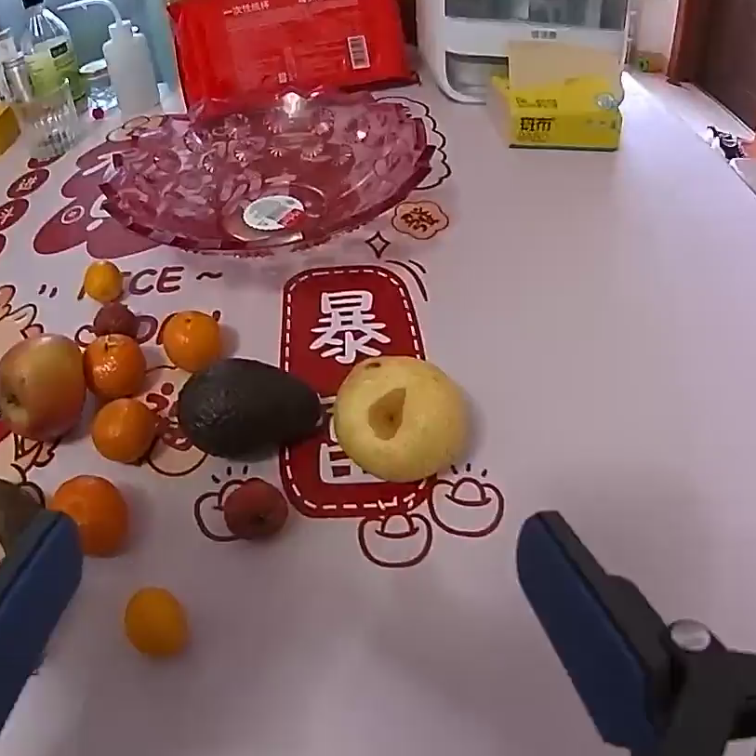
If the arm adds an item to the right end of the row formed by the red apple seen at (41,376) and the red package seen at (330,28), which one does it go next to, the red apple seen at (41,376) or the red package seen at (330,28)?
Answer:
The red package
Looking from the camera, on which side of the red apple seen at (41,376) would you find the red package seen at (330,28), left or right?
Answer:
Right
